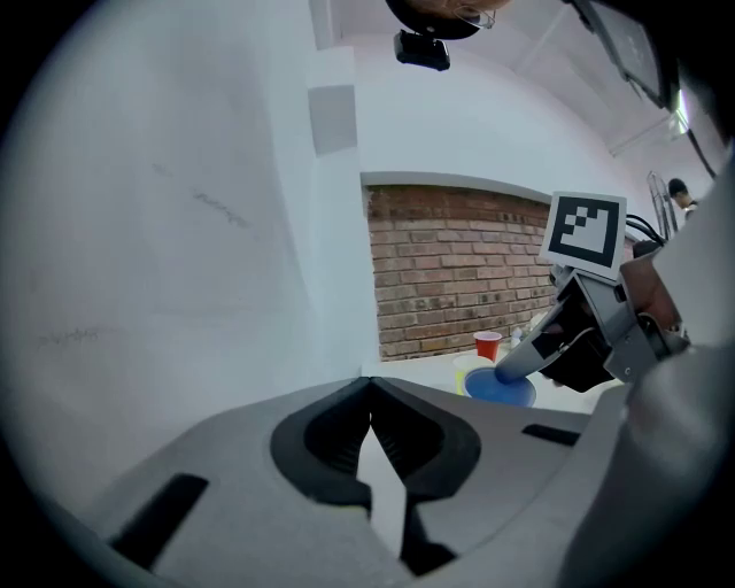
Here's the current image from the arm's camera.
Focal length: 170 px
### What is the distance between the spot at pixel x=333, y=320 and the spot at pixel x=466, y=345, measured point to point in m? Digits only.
0.614

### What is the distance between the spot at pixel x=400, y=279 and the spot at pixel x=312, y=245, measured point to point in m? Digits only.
0.386

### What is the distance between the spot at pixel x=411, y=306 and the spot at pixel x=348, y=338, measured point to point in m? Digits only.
0.329

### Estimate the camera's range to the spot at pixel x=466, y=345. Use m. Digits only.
0.713

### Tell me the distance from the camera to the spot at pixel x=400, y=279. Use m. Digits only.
0.708

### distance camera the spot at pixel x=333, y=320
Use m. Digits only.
0.494

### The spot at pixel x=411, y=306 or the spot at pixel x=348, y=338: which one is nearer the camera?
spot at pixel x=348, y=338

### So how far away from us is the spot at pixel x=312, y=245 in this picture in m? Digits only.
0.462

